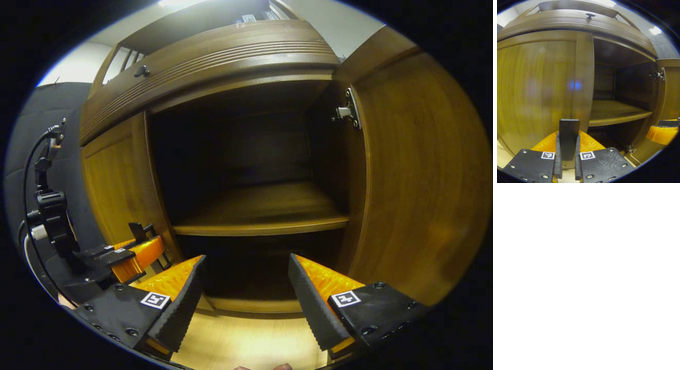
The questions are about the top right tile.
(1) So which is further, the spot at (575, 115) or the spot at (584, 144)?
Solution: spot at (575, 115)
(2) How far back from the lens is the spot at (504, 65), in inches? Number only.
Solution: 3.3
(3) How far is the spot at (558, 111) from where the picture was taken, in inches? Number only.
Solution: 4.8
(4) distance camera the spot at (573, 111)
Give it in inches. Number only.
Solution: 5.0
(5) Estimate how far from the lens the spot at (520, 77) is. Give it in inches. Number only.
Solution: 3.9
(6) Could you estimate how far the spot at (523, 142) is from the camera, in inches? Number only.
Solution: 4.0
